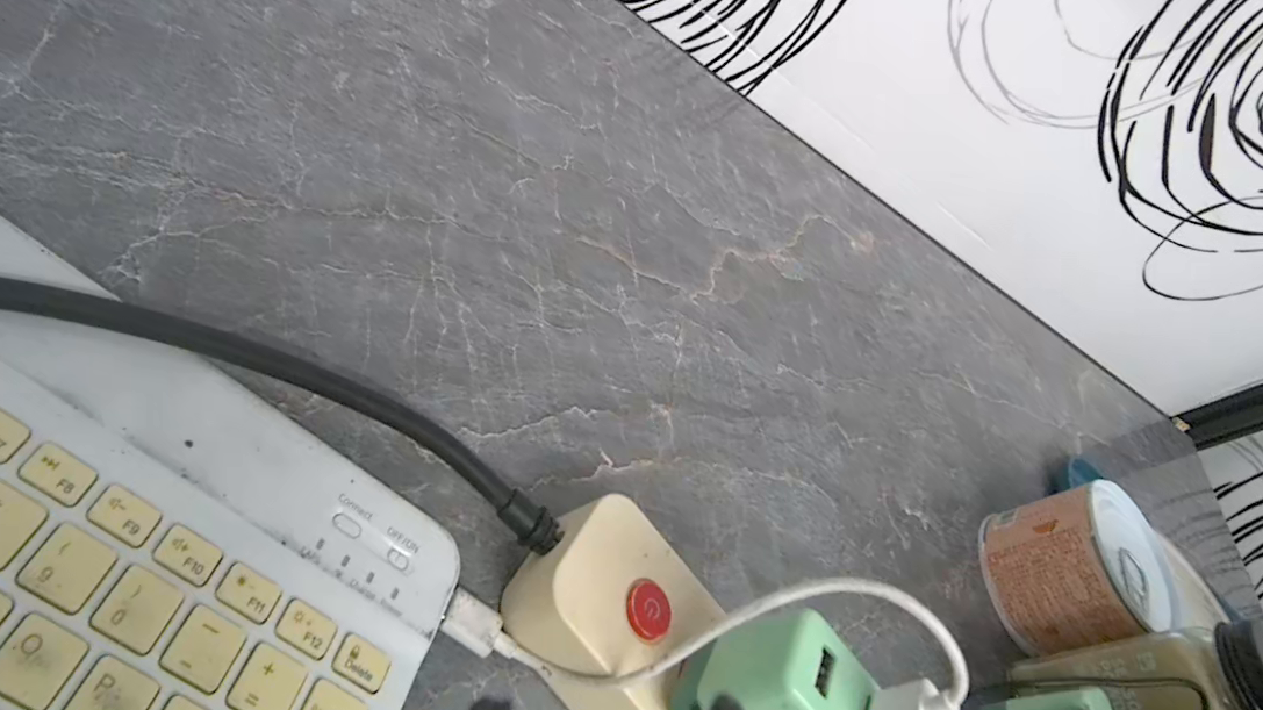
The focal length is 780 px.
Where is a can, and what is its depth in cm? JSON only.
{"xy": [1068, 554], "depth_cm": 38.2}
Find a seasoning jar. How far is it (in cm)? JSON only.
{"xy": [1222, 661], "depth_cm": 31.8}
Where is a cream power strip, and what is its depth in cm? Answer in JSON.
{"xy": [603, 603], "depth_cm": 22.6}
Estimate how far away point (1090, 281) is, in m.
0.661
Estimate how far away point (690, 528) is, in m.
0.299
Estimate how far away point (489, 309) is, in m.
0.286
